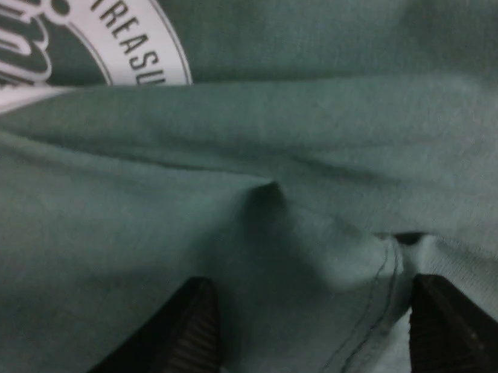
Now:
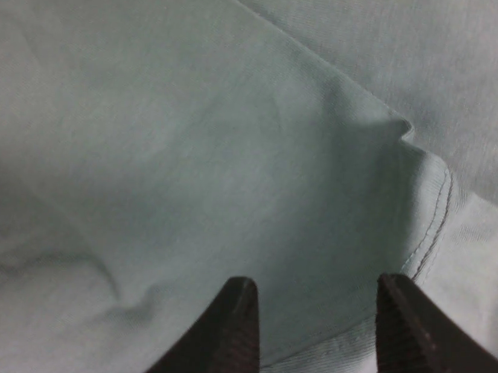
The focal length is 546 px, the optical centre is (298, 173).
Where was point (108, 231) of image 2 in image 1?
out of view
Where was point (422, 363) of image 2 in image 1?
on the gripper
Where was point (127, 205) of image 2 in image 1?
out of view
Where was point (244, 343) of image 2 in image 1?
on the gripper
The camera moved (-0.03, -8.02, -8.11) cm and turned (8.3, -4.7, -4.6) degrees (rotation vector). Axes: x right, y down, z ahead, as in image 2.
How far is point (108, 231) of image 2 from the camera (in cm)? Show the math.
In image 1: out of view, so can't triangulate
Depth by eye ~ 19.3 cm
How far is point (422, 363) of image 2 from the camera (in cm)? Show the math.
In image 1: it moves with the camera, so can't triangulate
Depth by eye ~ 8.2 cm
